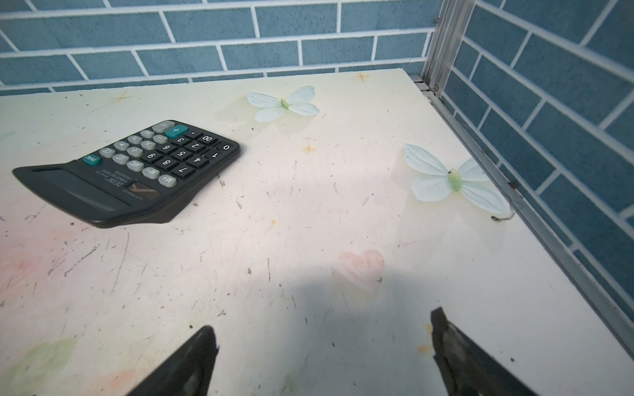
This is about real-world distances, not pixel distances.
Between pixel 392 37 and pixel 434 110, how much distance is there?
0.15 m

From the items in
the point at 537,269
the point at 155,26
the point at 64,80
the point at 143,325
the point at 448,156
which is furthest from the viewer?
the point at 64,80

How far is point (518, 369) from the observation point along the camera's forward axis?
0.14m

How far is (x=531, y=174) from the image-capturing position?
0.27m

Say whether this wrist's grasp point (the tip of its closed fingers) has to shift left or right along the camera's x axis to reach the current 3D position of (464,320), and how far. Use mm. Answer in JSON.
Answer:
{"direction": "right", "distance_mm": 99}

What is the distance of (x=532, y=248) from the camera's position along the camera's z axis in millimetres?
186

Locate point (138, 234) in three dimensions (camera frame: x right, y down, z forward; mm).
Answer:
(-163, 23, 196)

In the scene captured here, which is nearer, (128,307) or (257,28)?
(128,307)

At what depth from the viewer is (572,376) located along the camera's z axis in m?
0.14

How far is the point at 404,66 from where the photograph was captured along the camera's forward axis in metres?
0.40

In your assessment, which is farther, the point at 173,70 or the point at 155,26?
the point at 173,70

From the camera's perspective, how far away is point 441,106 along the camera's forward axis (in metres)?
0.35

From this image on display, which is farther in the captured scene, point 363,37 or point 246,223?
point 363,37

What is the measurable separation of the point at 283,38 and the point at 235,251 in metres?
0.33

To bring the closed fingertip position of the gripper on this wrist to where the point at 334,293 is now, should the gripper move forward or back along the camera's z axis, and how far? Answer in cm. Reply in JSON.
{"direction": "forward", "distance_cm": 7.1}

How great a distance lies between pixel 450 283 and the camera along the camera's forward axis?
169 mm

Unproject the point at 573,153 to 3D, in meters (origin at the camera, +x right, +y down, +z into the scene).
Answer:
(0.250, -0.051, 0.223)

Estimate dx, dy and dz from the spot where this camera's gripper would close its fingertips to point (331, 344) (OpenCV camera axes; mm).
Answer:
(7, 33, 52)

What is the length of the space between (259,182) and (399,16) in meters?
0.33

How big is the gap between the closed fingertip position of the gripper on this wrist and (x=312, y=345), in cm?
6.2

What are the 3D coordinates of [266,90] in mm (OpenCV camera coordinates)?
(-88, -172, 351)

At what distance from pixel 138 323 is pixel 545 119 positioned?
41.8cm

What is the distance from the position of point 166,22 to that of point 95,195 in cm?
27.5

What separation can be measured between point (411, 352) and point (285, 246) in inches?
4.48

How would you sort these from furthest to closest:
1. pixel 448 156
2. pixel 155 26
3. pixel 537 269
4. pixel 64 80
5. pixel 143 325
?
1. pixel 64 80
2. pixel 155 26
3. pixel 448 156
4. pixel 537 269
5. pixel 143 325

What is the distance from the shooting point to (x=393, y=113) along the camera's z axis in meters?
0.31

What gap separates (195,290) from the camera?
0.17 m
